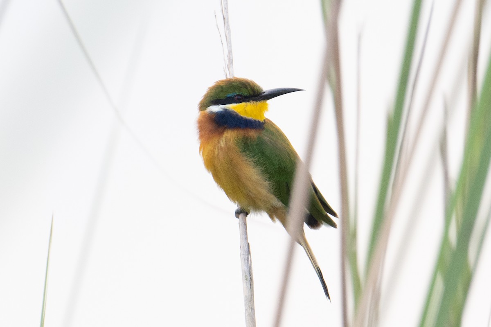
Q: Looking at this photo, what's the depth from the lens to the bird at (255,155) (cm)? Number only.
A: 43.7
